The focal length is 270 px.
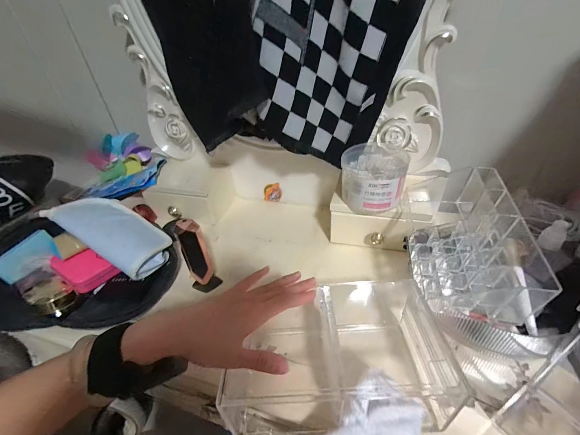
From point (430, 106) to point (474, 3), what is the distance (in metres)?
0.178

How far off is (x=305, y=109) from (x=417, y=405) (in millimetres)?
439

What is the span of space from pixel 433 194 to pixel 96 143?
0.887 metres

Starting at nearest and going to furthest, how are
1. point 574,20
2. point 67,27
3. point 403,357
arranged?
point 403,357
point 574,20
point 67,27

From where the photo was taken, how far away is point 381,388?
0.284 metres

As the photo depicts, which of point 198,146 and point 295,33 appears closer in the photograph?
point 295,33

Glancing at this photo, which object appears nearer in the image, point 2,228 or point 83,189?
point 2,228

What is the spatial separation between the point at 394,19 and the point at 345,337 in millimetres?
462

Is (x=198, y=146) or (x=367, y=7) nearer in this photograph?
(x=367, y=7)

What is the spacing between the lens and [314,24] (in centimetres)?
40.7

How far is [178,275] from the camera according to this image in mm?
514

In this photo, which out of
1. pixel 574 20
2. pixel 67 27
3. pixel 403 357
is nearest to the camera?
pixel 403 357

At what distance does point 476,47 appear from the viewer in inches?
19.30

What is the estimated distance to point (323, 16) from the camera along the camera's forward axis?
0.406 metres

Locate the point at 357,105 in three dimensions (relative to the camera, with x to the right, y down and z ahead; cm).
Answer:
(11.2, -18.7, 45.2)

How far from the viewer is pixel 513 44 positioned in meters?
0.462

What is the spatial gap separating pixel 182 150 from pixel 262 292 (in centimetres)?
51.6

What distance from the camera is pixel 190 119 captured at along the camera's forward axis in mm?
554

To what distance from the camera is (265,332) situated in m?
0.411

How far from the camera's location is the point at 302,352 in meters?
0.385

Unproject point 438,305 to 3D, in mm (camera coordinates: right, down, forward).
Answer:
(192, 114, 351)

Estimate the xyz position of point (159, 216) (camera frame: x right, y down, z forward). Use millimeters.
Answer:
(-321, -4, 668)

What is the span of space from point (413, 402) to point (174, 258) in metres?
0.437
